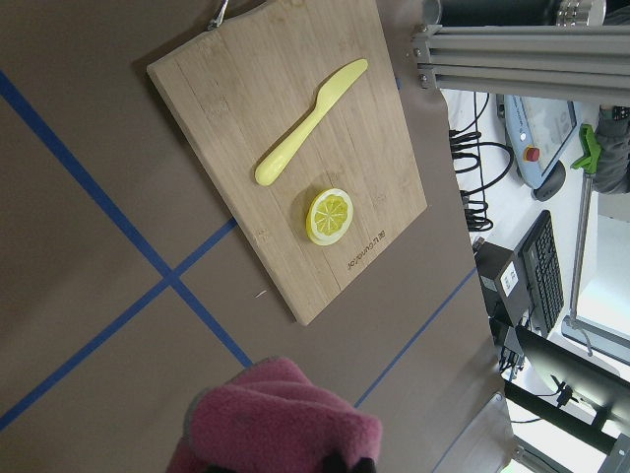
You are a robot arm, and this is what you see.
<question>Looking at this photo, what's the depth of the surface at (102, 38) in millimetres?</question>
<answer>333 millimetres.</answer>
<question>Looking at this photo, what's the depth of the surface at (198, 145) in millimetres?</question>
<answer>388 millimetres.</answer>
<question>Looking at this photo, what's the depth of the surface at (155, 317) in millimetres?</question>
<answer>429 millimetres.</answer>
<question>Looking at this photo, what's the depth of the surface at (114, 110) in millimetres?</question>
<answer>353 millimetres.</answer>
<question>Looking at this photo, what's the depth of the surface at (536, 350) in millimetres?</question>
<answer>948 millimetres.</answer>
